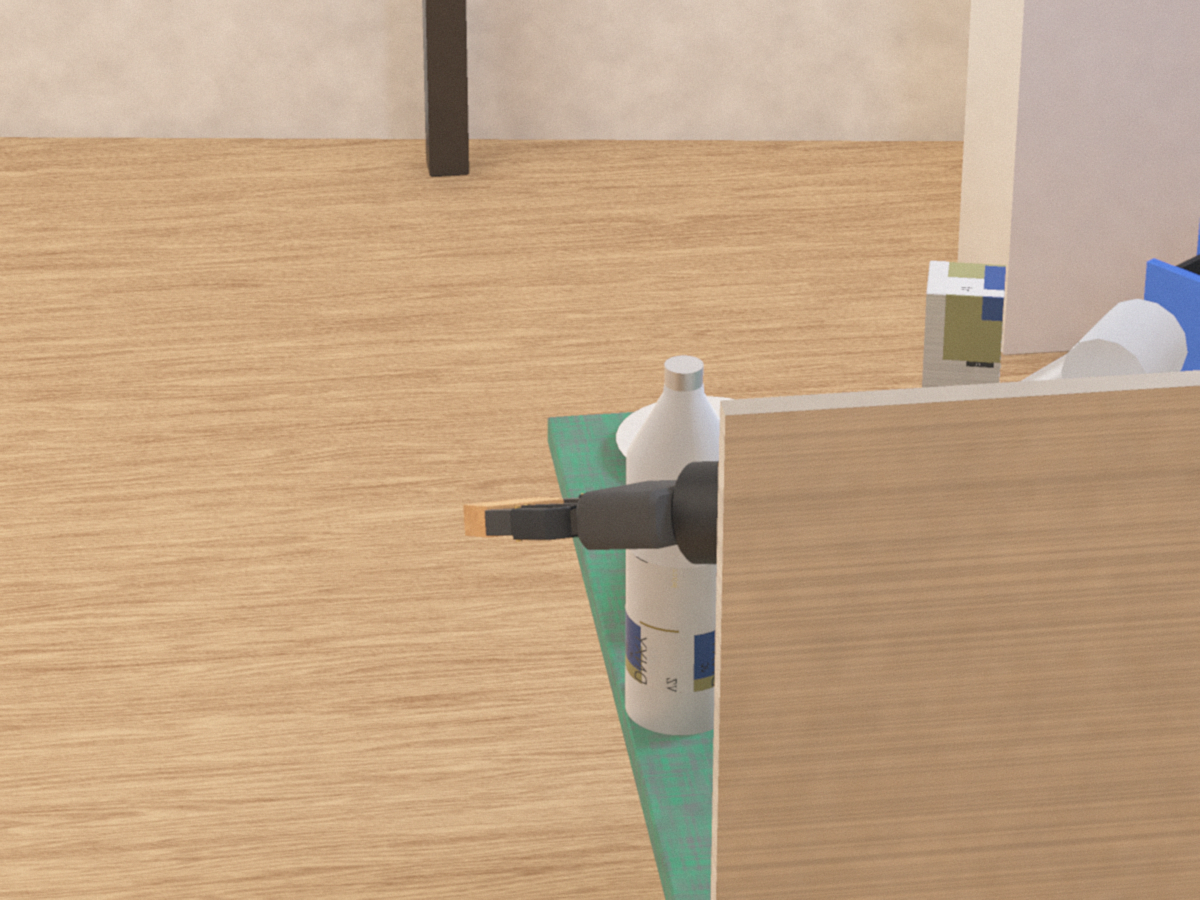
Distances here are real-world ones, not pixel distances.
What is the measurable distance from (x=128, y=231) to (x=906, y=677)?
3.027m

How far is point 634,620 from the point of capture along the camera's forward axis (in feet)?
9.599

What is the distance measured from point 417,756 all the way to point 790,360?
1059 mm

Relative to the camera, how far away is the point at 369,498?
15.021 feet

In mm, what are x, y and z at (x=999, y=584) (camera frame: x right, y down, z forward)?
(257, 87, 2374)

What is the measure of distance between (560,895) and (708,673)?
0.958 m

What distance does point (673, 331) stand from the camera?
16.349 ft

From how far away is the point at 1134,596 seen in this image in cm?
239.2

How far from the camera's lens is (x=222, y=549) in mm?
4467

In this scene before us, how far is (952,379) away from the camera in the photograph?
325.9cm

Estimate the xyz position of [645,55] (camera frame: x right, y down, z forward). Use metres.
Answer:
(0.068, -0.586, 5.480)

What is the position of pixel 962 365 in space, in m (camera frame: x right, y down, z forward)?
(0.319, -0.074, 3.251)

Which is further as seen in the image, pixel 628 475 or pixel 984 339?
pixel 984 339

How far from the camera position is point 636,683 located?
295.1 centimetres

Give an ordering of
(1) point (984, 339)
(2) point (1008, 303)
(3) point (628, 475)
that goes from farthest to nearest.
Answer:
1. (2) point (1008, 303)
2. (1) point (984, 339)
3. (3) point (628, 475)

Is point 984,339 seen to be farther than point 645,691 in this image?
Yes

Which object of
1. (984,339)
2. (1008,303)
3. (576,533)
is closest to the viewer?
(576,533)

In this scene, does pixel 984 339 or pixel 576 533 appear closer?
pixel 576 533

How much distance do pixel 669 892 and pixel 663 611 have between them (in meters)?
0.241

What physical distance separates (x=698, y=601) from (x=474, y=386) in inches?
77.61

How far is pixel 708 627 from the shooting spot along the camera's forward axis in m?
2.911

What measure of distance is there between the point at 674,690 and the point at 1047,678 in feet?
1.875

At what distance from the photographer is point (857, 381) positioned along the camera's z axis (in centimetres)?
485.5
